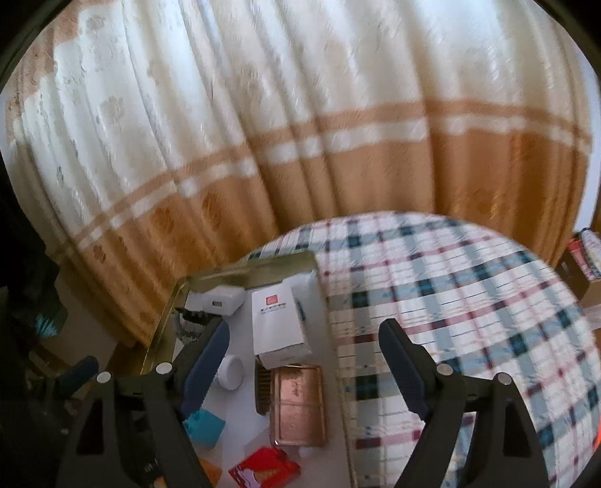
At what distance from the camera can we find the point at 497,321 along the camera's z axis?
0.556 ft

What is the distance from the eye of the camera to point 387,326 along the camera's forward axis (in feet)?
0.318

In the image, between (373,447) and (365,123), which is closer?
(373,447)

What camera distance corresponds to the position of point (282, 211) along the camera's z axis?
48.4 cm

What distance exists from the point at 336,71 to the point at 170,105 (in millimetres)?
322

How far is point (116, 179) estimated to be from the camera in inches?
16.71

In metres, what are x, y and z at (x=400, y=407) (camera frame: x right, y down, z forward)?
(0.086, 0.138, 0.148)

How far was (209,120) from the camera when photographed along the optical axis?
433 millimetres

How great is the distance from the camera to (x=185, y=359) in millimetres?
73

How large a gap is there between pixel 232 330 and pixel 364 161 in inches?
13.34

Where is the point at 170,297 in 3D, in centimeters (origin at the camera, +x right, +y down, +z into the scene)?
(-17.2, 6.8, 26.5)

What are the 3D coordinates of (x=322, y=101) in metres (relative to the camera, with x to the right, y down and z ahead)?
(0.035, -0.233, 0.326)

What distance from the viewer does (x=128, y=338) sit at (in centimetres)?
95.5

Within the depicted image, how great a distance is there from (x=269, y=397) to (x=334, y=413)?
0.059 m

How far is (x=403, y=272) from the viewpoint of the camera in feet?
0.900

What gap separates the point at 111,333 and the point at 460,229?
1.543 m

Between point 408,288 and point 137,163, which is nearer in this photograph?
point 408,288

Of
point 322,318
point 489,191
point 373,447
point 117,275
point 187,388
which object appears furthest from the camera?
point 117,275

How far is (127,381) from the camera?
0.057 metres

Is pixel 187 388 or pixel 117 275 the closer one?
pixel 187 388

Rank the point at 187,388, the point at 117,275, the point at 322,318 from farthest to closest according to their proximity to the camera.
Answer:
the point at 117,275 → the point at 322,318 → the point at 187,388

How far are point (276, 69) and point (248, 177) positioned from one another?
0.213 m

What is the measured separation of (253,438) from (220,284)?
0.681 ft
